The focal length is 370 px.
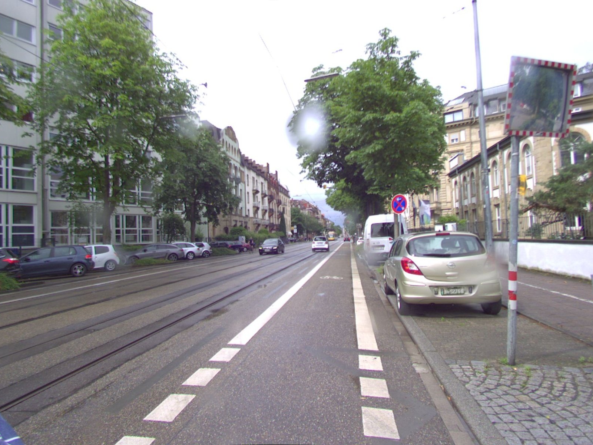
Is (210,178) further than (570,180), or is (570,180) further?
(210,178)

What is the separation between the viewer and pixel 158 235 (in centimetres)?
4297

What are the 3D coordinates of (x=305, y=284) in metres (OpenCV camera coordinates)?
(0.24, 1.79, 10.90)

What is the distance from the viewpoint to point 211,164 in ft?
108

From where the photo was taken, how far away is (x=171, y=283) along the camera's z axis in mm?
12213

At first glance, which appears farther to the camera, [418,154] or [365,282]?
[418,154]

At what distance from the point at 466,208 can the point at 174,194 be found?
28.9 metres

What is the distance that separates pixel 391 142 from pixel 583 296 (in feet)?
35.5

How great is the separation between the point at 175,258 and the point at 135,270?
6.96 metres

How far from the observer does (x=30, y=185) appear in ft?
80.1

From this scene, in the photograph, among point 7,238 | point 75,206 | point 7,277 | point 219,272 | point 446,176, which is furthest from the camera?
point 446,176

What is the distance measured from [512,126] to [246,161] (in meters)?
73.6

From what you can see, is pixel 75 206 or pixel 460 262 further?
pixel 75 206

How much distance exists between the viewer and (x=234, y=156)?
65.4 meters

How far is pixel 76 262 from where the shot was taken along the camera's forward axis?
645 inches

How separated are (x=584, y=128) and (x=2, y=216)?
3616 centimetres

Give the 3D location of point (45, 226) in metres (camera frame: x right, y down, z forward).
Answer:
(-19.81, 0.29, 28.15)

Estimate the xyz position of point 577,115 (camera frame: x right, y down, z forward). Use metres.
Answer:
(2.92, -1.08, 4.01)

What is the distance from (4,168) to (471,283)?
27.9m

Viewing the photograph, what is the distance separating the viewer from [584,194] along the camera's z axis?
670 inches

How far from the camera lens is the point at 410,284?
6.41 metres

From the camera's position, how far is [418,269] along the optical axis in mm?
6242

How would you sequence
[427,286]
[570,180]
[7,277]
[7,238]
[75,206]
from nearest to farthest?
[427,286]
[7,277]
[570,180]
[7,238]
[75,206]
